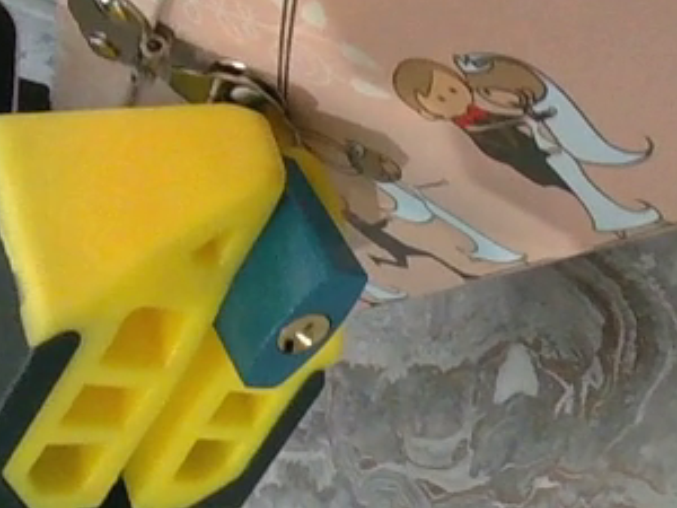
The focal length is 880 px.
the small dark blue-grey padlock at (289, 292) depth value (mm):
120
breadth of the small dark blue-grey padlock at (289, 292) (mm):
16
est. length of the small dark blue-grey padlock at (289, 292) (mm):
27
